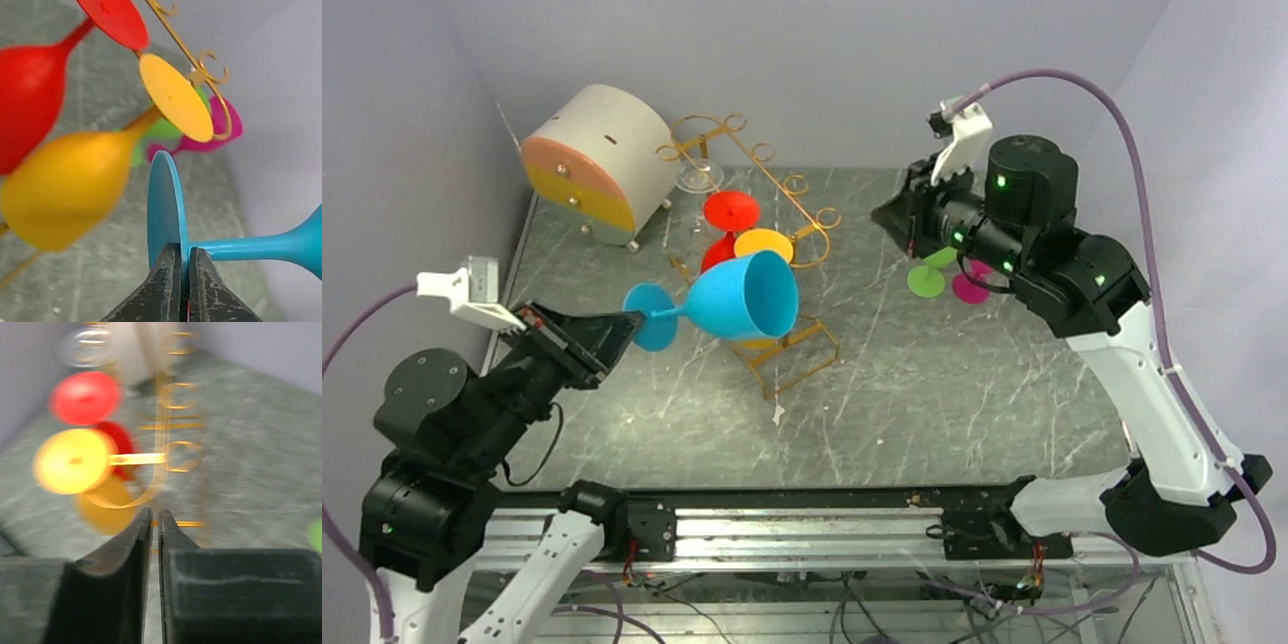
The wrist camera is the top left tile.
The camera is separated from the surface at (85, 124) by 0.770 meters.
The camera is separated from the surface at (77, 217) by 0.356 meters.
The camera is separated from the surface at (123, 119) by 0.849 meters.
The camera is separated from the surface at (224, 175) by 1.012 meters.
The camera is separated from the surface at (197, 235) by 0.837 meters.
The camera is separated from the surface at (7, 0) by 0.785 meters.
